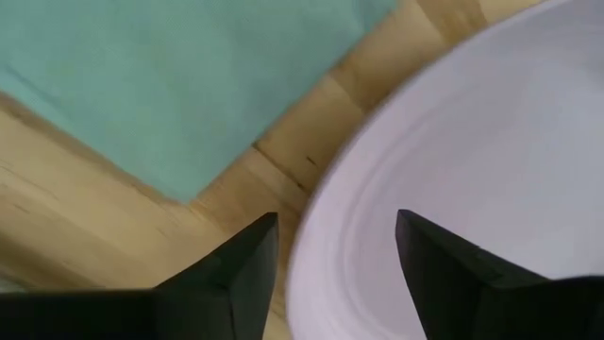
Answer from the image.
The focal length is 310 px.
What distance is pixel (293, 101) from the camera at, in cm? Digits only. 13.1
ok so pixel (468, 267) and pixel (250, 107), which one is further away from the camera in this shot pixel (250, 107)
distance from camera to pixel (114, 24), in cm? Digits only. 11.1
Where along the depth axis is pixel (420, 229), counting from the camera, in cm? Digits only. 8.4
What's the camera depth reading for pixel (212, 166), in cm? Digits only. 13.7
